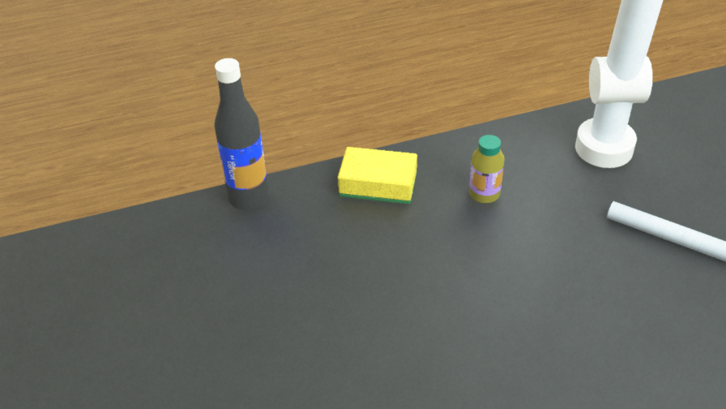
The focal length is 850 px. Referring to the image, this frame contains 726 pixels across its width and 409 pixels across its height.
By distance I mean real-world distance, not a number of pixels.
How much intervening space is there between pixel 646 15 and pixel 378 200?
1.434 feet

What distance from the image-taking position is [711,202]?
1219 millimetres

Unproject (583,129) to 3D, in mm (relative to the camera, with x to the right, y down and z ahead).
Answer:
(332, -113, 1286)

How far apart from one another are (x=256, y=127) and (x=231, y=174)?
8.1 cm

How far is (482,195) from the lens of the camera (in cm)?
121.9

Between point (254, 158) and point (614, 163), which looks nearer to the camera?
point (254, 158)

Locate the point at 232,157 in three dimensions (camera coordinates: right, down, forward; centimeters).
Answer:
(-17.7, -6.3, 116.1)

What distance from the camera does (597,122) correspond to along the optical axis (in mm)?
1250

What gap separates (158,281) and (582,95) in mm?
1954

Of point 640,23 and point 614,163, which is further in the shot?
point 614,163

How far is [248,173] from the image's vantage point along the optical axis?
3.882 ft

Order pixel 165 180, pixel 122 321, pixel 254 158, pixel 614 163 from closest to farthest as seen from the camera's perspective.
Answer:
pixel 122 321 → pixel 254 158 → pixel 614 163 → pixel 165 180

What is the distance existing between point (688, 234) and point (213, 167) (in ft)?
5.503

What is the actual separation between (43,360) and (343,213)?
0.442 m

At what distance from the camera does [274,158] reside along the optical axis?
2583mm

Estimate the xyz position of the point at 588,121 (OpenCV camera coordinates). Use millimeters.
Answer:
(343, -126, 1299)

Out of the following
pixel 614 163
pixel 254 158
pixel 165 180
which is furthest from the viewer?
pixel 165 180

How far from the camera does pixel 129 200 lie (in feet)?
8.098

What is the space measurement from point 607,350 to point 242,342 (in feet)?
1.472

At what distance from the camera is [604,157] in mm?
1256

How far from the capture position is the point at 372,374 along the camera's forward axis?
1027 mm

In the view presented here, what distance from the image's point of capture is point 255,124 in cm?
114.6

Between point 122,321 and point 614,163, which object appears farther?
point 614,163
